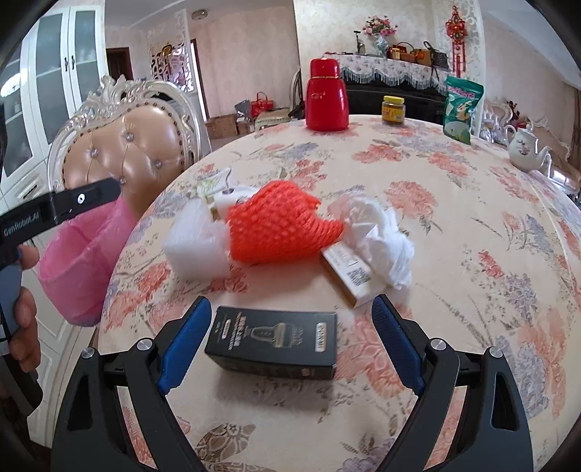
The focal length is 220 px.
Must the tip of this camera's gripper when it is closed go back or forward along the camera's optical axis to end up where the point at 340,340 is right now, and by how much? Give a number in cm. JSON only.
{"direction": "forward", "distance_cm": 3.1}

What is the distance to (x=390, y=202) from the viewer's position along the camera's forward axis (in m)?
0.303

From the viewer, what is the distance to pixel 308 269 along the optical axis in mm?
219

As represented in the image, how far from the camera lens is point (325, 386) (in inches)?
5.24

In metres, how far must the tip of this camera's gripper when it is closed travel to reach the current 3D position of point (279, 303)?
0.068

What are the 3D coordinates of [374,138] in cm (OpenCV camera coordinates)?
(22.6, -27.7, 54.2)

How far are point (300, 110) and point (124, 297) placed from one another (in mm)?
2464

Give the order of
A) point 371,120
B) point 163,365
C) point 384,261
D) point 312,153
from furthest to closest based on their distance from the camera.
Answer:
point 371,120
point 312,153
point 384,261
point 163,365

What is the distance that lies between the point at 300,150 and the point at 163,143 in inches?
15.41

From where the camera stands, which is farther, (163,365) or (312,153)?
(312,153)

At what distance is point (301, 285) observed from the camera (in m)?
0.206

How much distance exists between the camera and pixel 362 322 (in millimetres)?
170

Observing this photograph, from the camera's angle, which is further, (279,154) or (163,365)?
(279,154)

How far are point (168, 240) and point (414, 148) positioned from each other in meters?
0.579

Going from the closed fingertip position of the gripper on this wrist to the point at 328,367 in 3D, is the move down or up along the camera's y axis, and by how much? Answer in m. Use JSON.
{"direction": "down", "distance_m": 0.037}

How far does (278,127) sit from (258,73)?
3.456m

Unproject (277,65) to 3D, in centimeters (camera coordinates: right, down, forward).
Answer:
(-24.7, -295.0, 293.1)

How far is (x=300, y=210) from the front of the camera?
19.4 centimetres

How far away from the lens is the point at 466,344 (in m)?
0.133

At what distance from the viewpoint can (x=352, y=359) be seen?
147mm

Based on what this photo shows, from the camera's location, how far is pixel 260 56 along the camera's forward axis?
283.1 centimetres

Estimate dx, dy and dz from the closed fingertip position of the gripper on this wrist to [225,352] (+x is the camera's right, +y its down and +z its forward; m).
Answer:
(-0.042, 0.034, -0.006)

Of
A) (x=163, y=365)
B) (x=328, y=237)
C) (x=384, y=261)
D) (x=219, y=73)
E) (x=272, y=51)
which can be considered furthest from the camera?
(x=219, y=73)

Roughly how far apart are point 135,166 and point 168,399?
23.79 inches

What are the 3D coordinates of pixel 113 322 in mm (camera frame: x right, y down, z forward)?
(-198, 92, 176)

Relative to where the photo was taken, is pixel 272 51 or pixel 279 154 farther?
pixel 272 51

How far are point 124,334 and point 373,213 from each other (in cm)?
27.9
